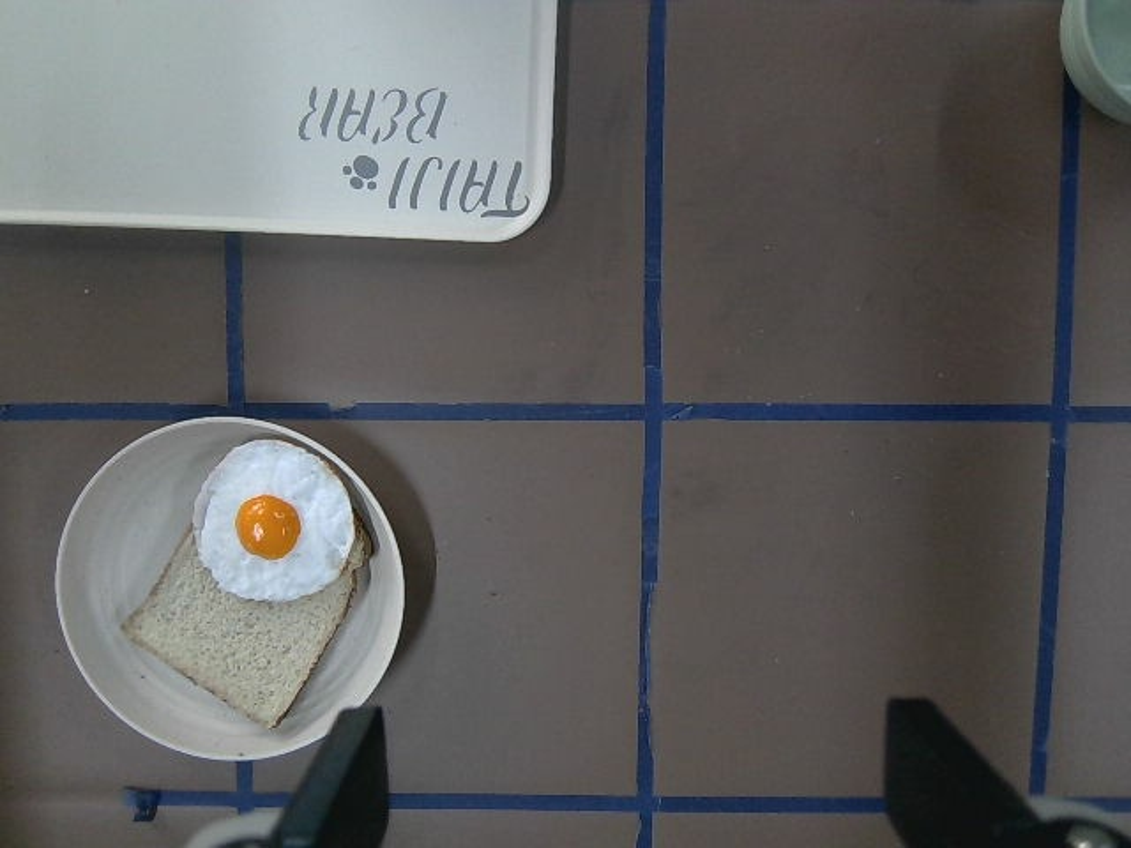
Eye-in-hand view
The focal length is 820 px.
Measured side to side, is the fried egg at [273, 513] larger than 18 centimeters? True or false? false
Please tell me the depth of the fried egg at [273, 513] as seen from the camera. 45.4 centimeters
